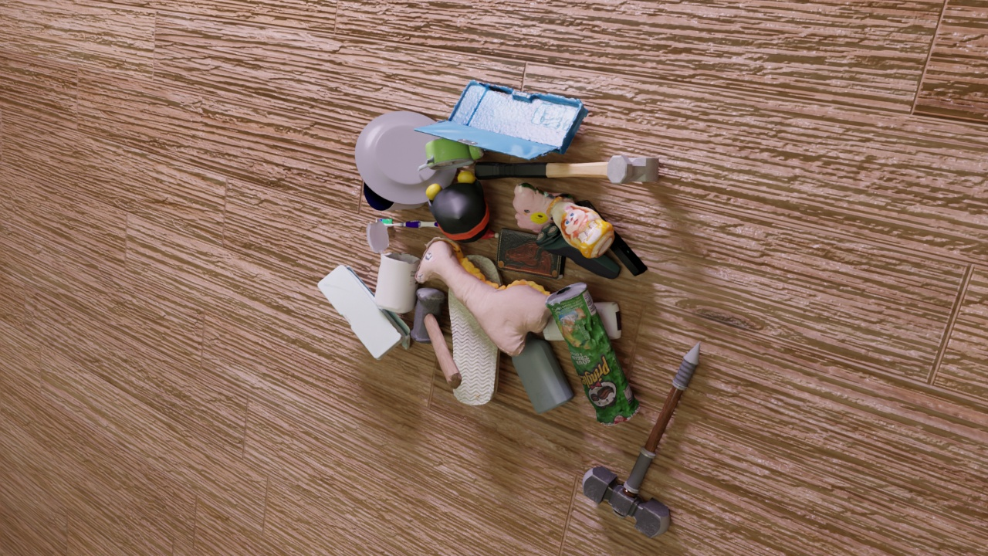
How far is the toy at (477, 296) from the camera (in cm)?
120.4
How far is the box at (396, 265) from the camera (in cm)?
132.3
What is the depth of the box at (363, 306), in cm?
137.4
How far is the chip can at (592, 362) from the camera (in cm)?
111.5
